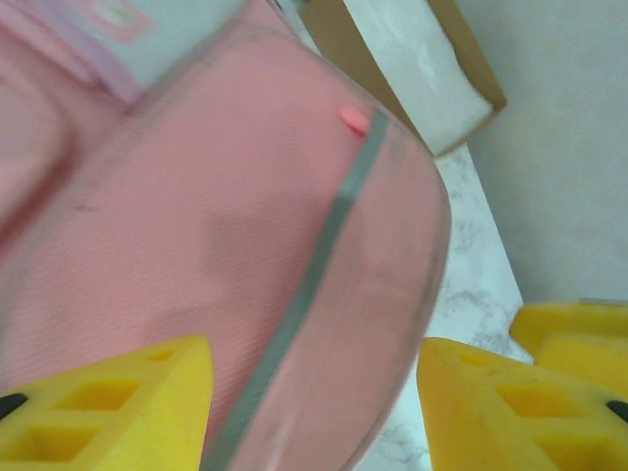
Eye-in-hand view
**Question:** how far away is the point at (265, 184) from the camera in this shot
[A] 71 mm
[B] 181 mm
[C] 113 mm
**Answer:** B

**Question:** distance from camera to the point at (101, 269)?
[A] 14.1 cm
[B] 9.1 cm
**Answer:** A

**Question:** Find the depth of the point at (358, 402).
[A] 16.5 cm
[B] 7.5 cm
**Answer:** A

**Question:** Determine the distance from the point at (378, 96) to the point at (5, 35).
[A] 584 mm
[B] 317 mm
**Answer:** B

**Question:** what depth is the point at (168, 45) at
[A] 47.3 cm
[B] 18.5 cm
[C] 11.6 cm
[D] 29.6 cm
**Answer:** B

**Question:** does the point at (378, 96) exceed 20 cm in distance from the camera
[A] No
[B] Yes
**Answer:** B

